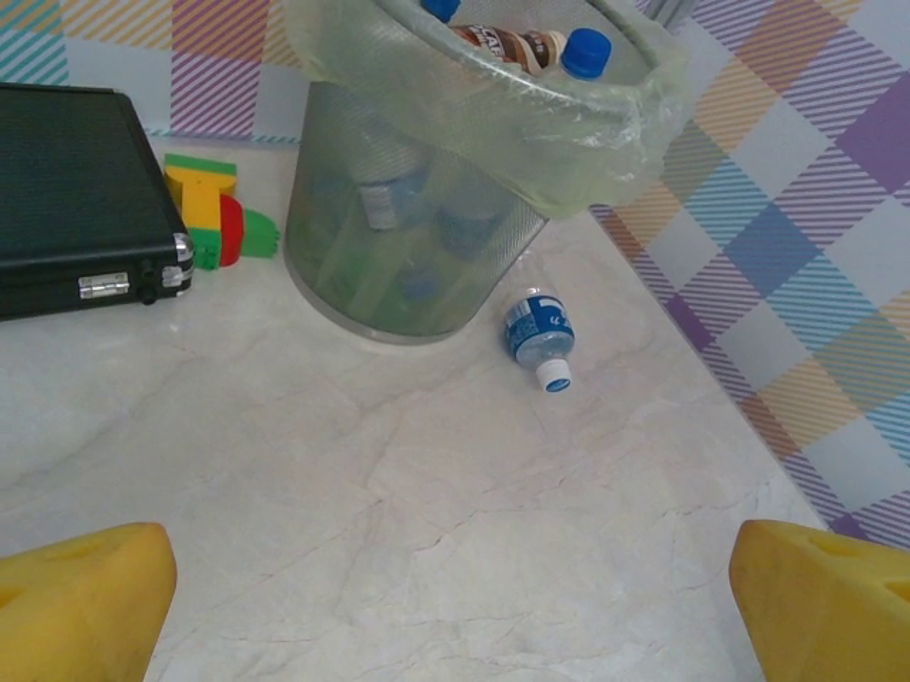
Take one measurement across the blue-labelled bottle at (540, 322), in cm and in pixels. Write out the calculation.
Actual span ≈ 6.2 cm
Opposite edges: (506, 336), (565, 313)
Span in the image = √((565 - 506)² + (336 - 313)²) = 63 px
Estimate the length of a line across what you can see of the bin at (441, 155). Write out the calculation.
Actual span ≈ 28.1 cm
Opposite edges: (297, 171), (659, 171)
Span in the image = 659 - 297 = 362 px
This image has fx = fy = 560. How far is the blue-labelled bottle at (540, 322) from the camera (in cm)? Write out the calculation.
Distance = focal length · actual span / span in the image = 560 · 6.2 / 63 = 55.1 cm
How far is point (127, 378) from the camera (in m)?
0.411
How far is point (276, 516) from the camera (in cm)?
39.3
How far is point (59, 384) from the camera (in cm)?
38.9
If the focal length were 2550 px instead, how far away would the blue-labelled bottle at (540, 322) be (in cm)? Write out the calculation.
Distance = focal length · actual span / span in the image = 2550 · 6.2 / 63 = 251.0 cm
